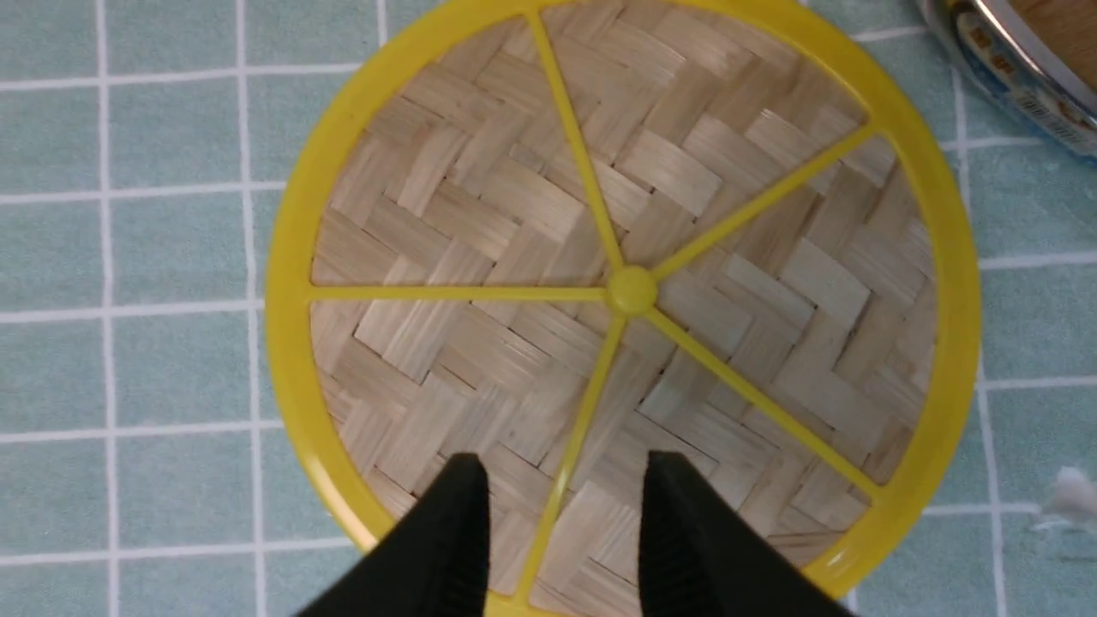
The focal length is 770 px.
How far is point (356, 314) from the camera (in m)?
0.23
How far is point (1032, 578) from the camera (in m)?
0.24
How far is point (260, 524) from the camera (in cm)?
24.7
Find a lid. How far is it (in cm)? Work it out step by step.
Location: (702, 172)
Edge pixels: (267, 307), (976, 307)
Size in pixels = 976 - 267 = 709 px
True size ≈ 21.2 cm
Distance = focal length × true size / size in pixels = 770 × 21.2 / 709 = 23.0 cm
